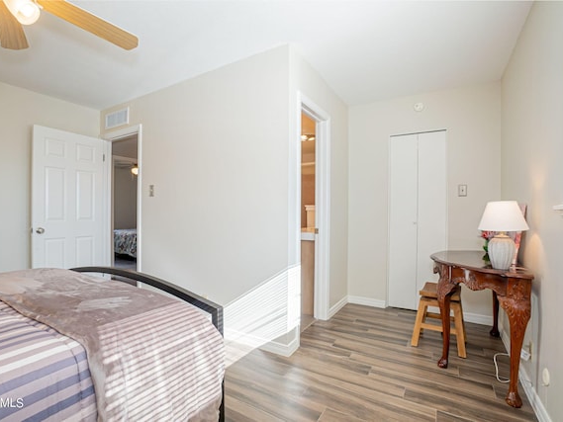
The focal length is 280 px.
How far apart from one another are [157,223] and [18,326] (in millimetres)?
2253

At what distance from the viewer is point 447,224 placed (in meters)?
3.18

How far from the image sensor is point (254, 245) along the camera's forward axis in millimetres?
2458

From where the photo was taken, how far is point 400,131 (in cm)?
340

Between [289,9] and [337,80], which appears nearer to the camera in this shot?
[289,9]

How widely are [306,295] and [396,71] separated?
8.27ft

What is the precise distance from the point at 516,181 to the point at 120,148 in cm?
604

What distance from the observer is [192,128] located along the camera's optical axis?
289cm

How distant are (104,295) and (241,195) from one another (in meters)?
1.41

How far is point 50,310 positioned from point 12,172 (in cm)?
298

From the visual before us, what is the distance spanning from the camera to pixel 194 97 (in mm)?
2886

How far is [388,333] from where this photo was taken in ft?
8.85

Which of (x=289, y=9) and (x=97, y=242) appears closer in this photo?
(x=289, y=9)

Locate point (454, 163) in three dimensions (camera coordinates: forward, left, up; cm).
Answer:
(315, -187, 52)

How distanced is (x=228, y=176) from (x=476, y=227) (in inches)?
103

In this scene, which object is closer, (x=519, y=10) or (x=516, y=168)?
(x=519, y=10)

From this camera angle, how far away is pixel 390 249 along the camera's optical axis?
345cm

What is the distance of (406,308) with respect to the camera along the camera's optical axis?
3390mm

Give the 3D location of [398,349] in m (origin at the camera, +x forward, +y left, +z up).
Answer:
(2.39, -0.96, -1.15)

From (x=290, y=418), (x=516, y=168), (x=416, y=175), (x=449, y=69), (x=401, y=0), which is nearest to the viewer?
(x=290, y=418)

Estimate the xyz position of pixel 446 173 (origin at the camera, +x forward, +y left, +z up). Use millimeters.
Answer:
(3187, -1812, 414)

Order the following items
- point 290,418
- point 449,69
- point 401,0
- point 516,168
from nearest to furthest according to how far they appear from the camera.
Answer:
point 290,418 → point 401,0 → point 516,168 → point 449,69

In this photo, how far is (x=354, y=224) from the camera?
364 centimetres
